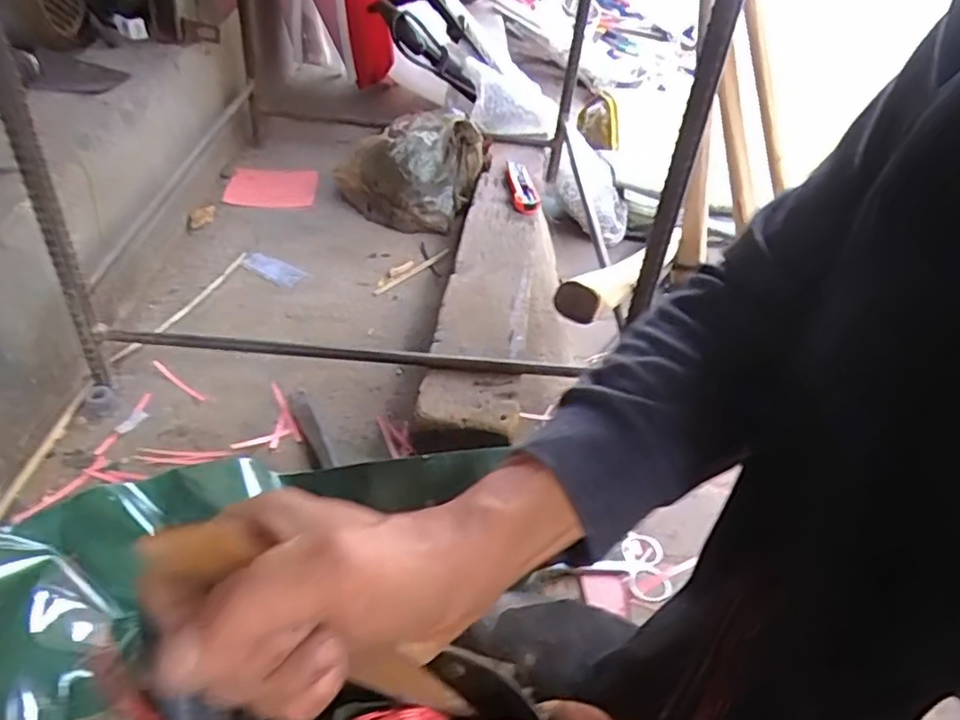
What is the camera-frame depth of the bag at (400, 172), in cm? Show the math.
Edges: (333, 172), (481, 172)
True size across the view ~ 21.6 cm
Apparent size = 481 - 333 = 148 px
Focal length ~ 640 px
Depth = focal length * true size / apparent size = 640 * 21.6 / 148 = 93.4 cm
